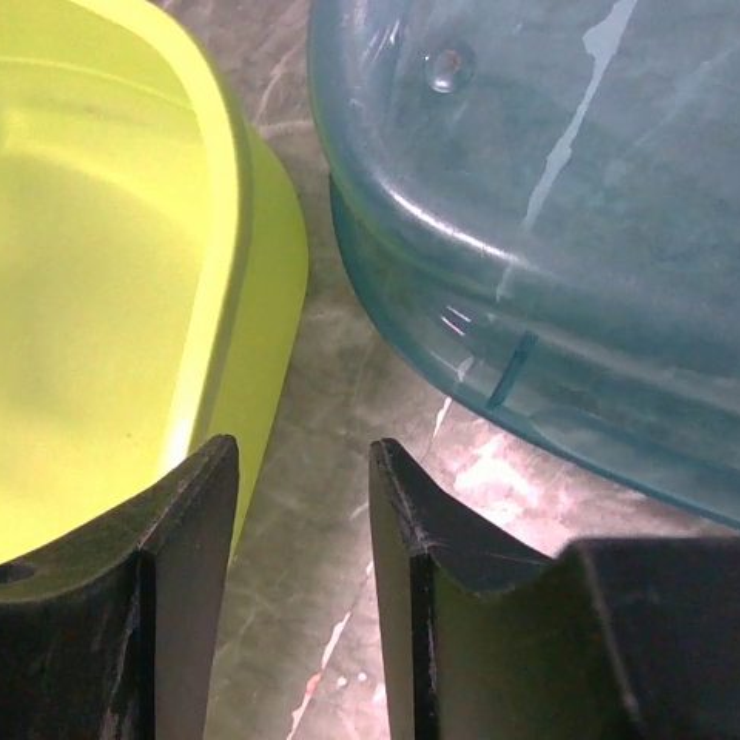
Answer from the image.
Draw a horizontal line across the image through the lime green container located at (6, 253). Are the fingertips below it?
Yes.
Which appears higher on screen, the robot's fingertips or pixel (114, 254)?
Pixel (114, 254).
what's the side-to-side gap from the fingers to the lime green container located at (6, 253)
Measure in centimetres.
14.7 cm left.
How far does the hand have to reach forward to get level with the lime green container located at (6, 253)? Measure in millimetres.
161 mm.
